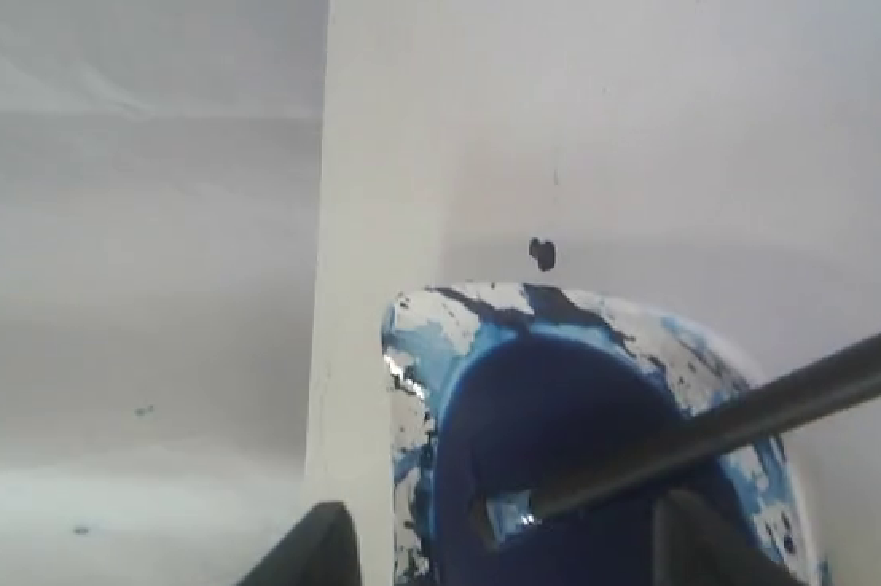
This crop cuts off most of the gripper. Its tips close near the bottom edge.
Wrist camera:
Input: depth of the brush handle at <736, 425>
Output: 7.4 inches
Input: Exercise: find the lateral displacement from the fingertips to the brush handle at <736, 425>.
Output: Right: 2.3 inches
